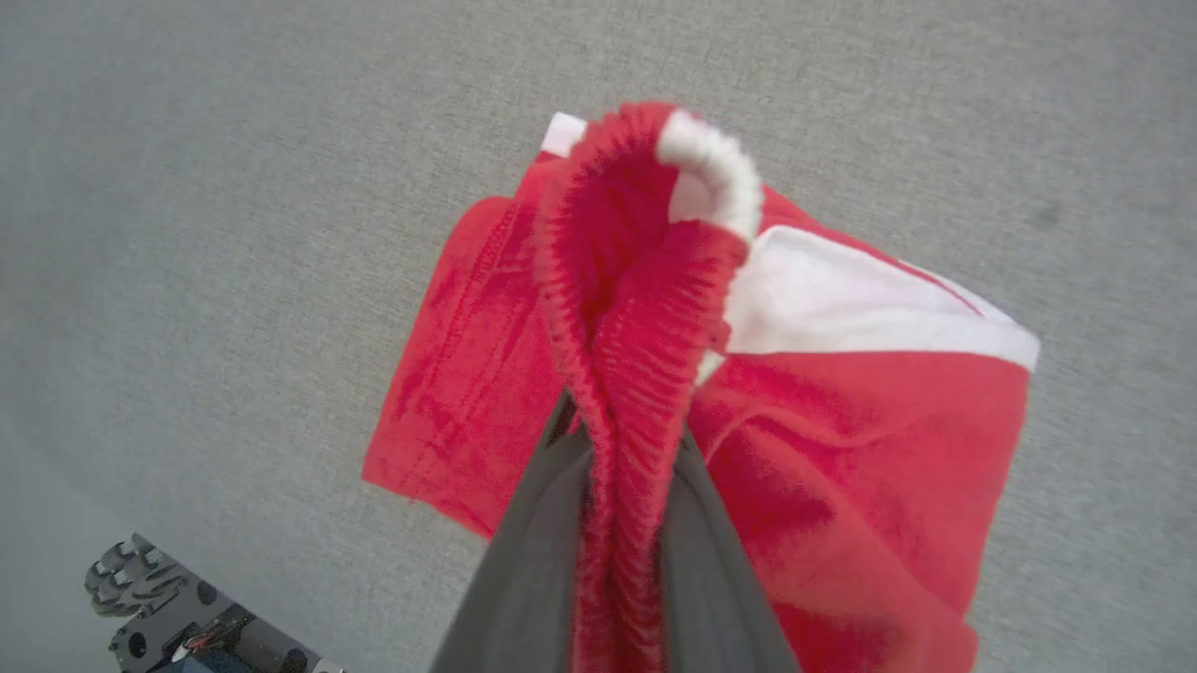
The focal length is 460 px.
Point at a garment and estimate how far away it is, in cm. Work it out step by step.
Location: (854, 377)
Opposite edges: (437, 266), (969, 603)
Span in the image = √((969 - 437)² + (603 - 266)²) = 630 px
Actual span ≈ 20.5 cm
Distance = focal length × actual span / span in the image = 460 × 20.5 / 630 = 15.0 cm
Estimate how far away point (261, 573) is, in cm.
18.8
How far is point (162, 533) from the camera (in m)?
0.198
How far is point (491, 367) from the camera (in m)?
0.167
